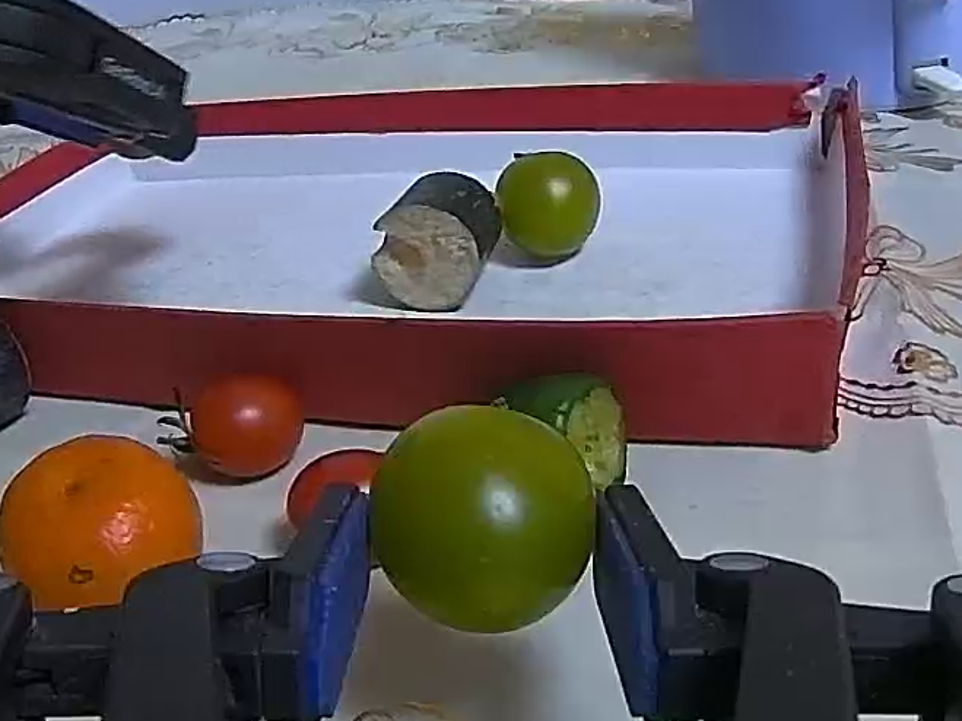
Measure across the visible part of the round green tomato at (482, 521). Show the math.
Real size ≈ 2.9 cm
Edge pixels: (482, 406), (482, 632)
Size in pixels = 632 − 406 = 226 px
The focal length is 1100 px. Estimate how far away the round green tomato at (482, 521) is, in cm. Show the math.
Distance = focal length × real size / size in pixels = 1100 × 2.9 / 226 = 14.1 cm
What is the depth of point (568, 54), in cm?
62.7
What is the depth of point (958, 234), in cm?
34.6
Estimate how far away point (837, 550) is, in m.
0.211
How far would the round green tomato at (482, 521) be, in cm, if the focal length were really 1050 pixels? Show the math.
Distance = focal length × real size / size in pixels = 1050 × 2.9 / 226 = 13.5 cm
